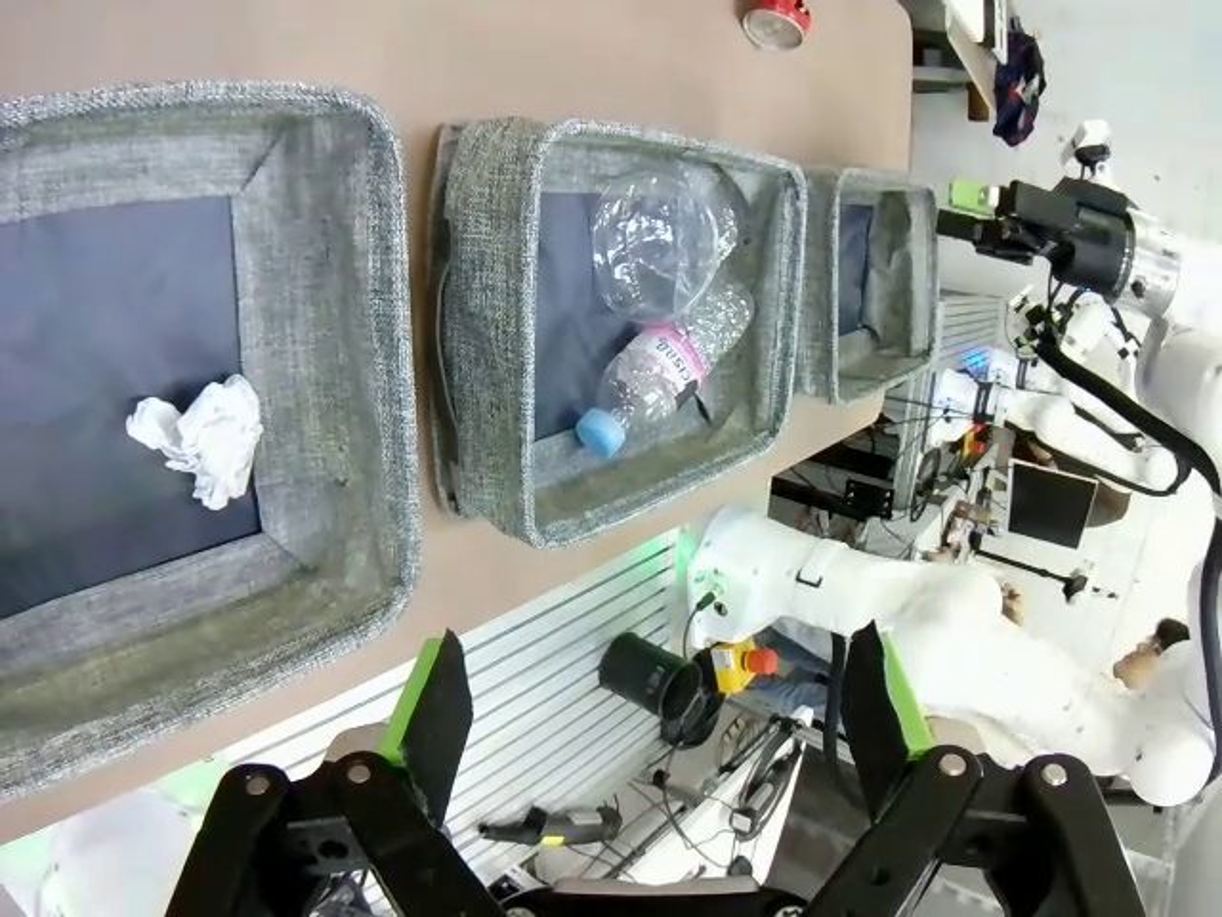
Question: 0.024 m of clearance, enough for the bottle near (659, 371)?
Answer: no

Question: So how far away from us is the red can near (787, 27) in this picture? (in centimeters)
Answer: 47.9 cm

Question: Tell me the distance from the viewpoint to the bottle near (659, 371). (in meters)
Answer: 0.453 m

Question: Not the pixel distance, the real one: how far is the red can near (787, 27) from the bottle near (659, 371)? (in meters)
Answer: 0.319 m

